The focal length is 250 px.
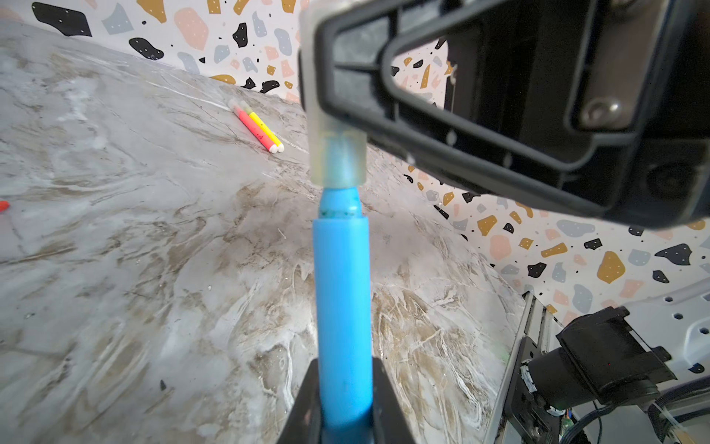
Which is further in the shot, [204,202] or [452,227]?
[452,227]

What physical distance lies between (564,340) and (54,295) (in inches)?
20.58

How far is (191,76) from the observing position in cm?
47.0

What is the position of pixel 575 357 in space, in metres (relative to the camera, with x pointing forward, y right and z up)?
(0.316, 0.285, -0.147)

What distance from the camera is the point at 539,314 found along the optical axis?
57.6 centimetres

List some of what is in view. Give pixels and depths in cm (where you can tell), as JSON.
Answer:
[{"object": "blue pen", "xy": [342, 300], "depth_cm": 6.6}, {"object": "clear cap", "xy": [337, 161]}]

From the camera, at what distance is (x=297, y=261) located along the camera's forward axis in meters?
0.304

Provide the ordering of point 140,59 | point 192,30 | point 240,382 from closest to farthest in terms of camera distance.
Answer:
point 240,382, point 140,59, point 192,30

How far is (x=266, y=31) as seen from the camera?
55.2 centimetres

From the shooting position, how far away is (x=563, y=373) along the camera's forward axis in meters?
0.330

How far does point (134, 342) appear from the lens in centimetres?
17.7

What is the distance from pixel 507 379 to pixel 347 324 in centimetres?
41.1

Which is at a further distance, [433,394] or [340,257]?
[433,394]

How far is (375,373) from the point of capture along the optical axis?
0.277ft

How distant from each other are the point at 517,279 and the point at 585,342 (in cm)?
36.3

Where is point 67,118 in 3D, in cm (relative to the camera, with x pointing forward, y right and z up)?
(27.0, -30.6, 11.6)

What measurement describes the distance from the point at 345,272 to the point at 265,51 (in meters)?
0.681

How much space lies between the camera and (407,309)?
1.142ft
